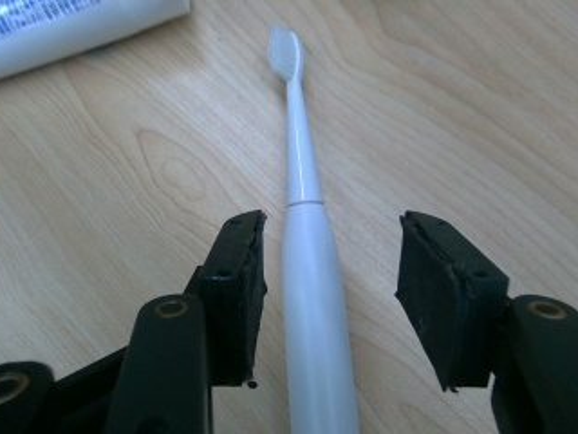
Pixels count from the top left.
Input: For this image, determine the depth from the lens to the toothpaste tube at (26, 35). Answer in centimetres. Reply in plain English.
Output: Looking through the camera, the toothpaste tube at (26, 35) is about 17.1 cm away.
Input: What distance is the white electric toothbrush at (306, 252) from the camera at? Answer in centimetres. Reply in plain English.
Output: From where the picture was taken, the white electric toothbrush at (306, 252) is about 15.0 cm away.
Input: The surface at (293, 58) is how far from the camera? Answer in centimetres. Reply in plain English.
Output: The surface at (293, 58) appears at a camera distance of 18.4 cm.
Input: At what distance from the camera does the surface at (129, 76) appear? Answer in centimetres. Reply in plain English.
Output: The surface at (129, 76) is at a depth of 19.0 cm.
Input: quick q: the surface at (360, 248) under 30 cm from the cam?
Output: Yes.
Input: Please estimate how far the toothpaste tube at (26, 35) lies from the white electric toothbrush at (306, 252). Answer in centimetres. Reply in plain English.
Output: The segment joining the toothpaste tube at (26, 35) and the white electric toothbrush at (306, 252) has a length of 15.2 cm.
